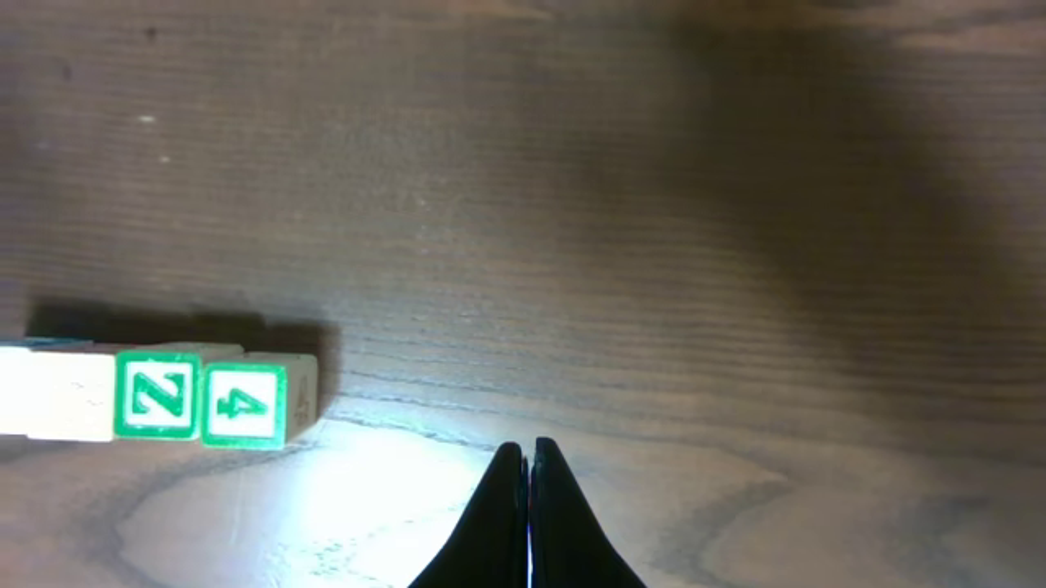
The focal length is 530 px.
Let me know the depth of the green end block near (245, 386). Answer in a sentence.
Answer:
The depth of the green end block near (245, 386) is 182 mm.
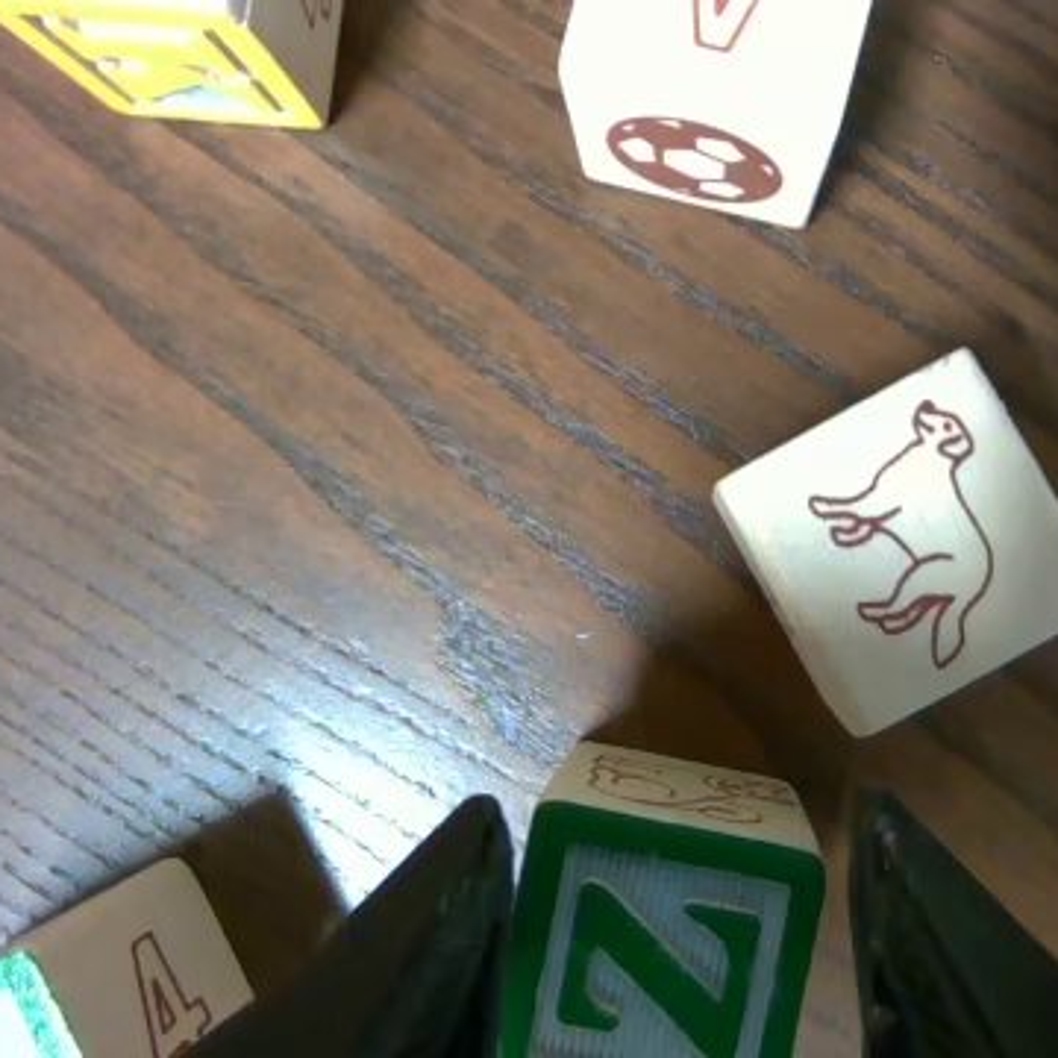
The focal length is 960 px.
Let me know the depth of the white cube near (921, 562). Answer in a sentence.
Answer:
The depth of the white cube near (921, 562) is 96 mm.
